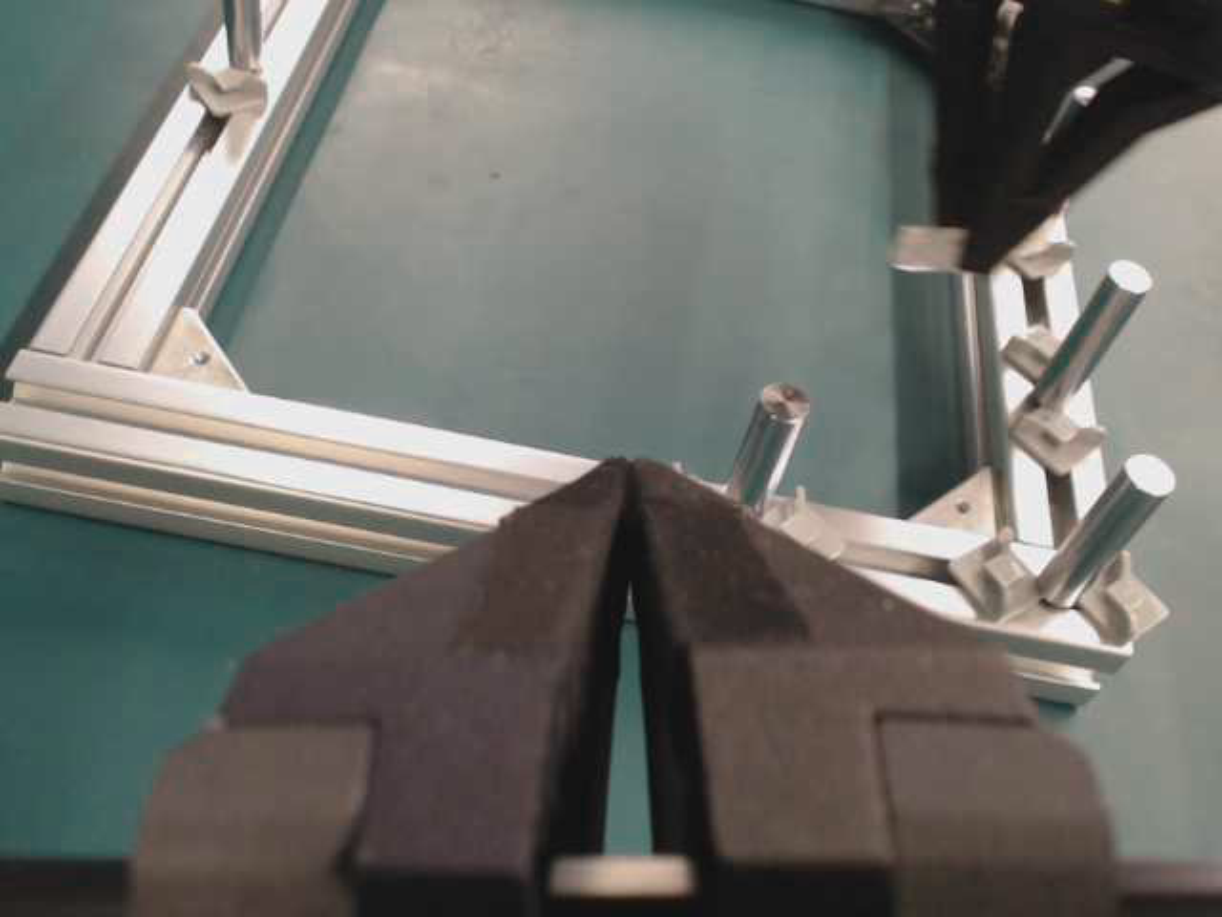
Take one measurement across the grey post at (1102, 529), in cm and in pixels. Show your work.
True size ≈ 1.1 cm
Endpoints: (1087, 516), (1123, 547)
Size in the image = √((1123 − 1087)² + (547 − 516)²) = 48 px
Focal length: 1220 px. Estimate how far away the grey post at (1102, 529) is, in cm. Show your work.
Depth = focal length × true size ÷ size in the image = 1220 × 1.1 ÷ 48 = 28.0 cm
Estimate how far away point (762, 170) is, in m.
0.459
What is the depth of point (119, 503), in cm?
31.4
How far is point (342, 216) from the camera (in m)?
0.409
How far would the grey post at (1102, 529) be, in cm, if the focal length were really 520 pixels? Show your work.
Depth = focal length × true size ÷ size in the image = 520 × 1.1 ÷ 48 = 11.9 cm
